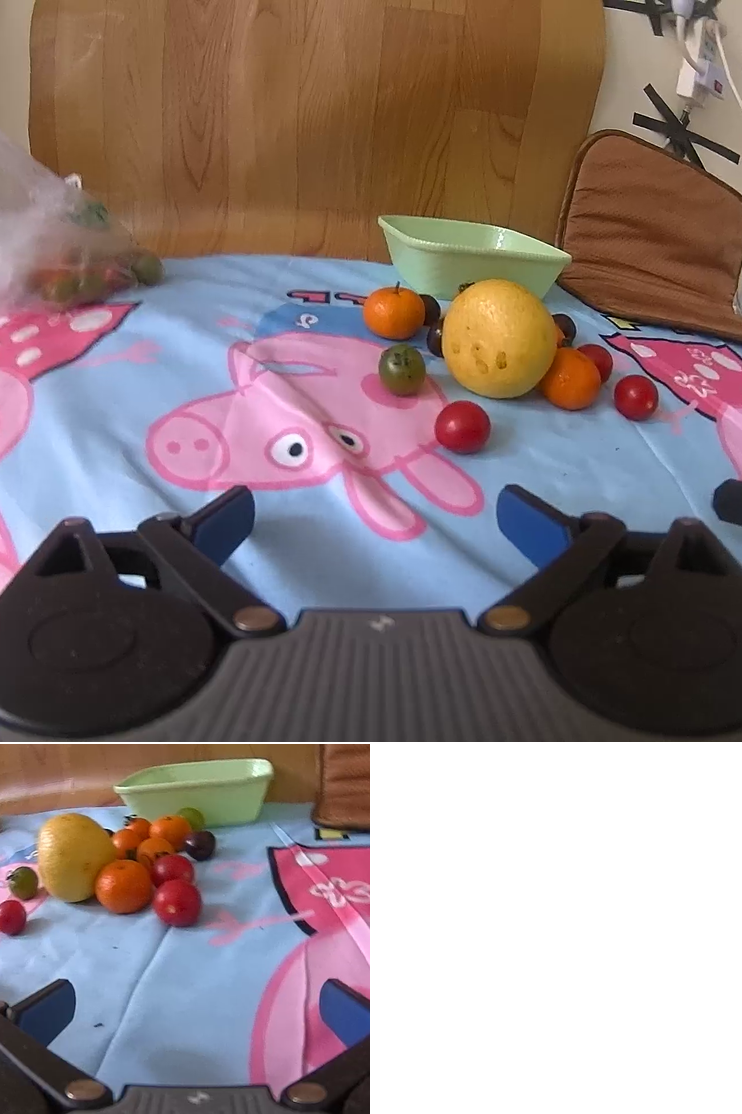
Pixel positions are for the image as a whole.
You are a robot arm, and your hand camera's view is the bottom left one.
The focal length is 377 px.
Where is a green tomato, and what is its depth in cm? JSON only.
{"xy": [22, 883], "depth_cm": 28.1}
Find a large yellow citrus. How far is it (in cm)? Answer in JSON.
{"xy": [74, 857], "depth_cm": 24.3}
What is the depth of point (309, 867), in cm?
27.2
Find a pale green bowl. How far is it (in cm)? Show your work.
Position in the image: (199, 792)
Edges: (121, 799), (267, 791)
Span in the image = √((267 − 121)² + (799 − 791)²) = 146 px
Physical span ≈ 15.1 cm
Distance = focal length × physical span ÷ span in the image = 377 × 15.1 ÷ 146 = 39.0 cm
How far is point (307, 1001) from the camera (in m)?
0.160
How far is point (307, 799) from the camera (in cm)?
48.4
